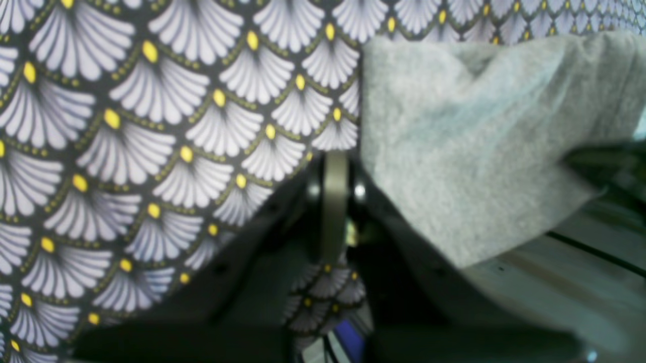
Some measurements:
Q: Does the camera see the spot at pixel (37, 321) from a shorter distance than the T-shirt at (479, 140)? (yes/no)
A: yes
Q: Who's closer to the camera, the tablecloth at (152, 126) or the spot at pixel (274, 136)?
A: the tablecloth at (152, 126)
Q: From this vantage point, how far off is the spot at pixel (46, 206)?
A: 9.9 cm
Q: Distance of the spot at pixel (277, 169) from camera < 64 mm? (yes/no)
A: no
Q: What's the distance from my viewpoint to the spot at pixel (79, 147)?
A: 9.9 cm
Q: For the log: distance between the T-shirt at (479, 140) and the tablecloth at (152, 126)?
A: 19.3 cm
